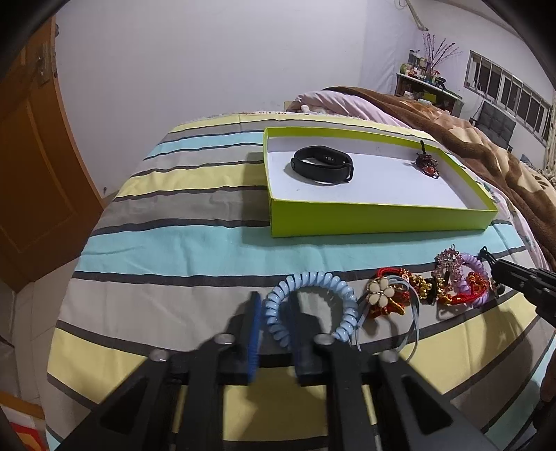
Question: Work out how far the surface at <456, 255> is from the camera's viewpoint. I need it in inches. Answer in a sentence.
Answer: The distance between the lens and the surface at <456, 255> is 5.5 in.

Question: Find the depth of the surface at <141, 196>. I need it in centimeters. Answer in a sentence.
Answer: The surface at <141, 196> appears at a camera distance of 19.6 cm.

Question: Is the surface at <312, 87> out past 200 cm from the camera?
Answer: no

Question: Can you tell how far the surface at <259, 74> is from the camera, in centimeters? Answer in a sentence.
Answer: The range from the camera to the surface at <259, 74> is 98.6 cm.

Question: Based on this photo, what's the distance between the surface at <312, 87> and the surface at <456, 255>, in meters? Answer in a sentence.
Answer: Between the surface at <312, 87> and the surface at <456, 255>, the distance is 1.570 m.

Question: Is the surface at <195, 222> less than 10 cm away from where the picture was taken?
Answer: no

